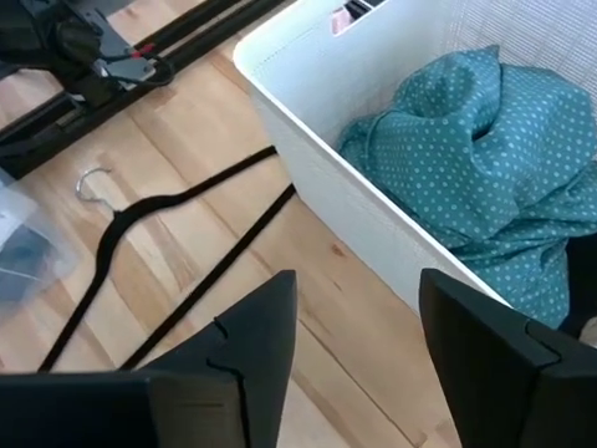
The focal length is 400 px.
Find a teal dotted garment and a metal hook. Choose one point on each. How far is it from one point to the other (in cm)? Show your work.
Teal dotted garment: pixel (475, 153), depth ~ 27.8 cm
Metal hook: pixel (83, 198), depth ~ 51.6 cm
Difference in the image plane ~ 41.8 cm
Depth difference = 51.6 - 27.8 = 23.8 cm
Straight-line distance = sqrt(difference in the image plane**2 + depth difference**2) = sqrt(41.8**2 + 23.8**2) = 48.1 cm
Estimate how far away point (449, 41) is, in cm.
49.4
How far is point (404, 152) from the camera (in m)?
0.31
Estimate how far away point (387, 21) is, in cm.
41.0
